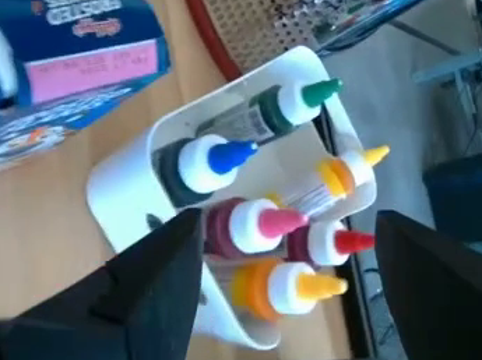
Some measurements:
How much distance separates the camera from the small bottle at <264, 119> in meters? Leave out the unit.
0.302
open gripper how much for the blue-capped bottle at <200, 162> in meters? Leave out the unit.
0.028
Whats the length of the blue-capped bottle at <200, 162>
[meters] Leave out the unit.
0.050
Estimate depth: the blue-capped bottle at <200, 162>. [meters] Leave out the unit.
0.218
